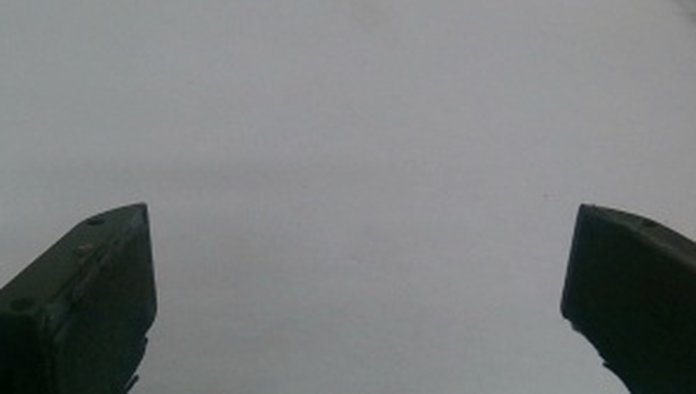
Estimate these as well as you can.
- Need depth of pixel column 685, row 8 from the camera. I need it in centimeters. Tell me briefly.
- 35.3 cm.
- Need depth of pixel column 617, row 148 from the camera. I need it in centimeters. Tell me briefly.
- 24.1 cm.
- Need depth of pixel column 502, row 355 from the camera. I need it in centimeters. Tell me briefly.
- 16.0 cm.
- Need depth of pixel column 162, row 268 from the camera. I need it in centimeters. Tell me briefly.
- 14.7 cm.
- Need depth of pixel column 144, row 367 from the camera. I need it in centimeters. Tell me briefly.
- 12.9 cm.
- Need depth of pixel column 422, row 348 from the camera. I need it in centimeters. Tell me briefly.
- 15.4 cm.
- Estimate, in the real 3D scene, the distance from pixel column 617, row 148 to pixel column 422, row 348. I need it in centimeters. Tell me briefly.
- My estimate is 14.8 cm.
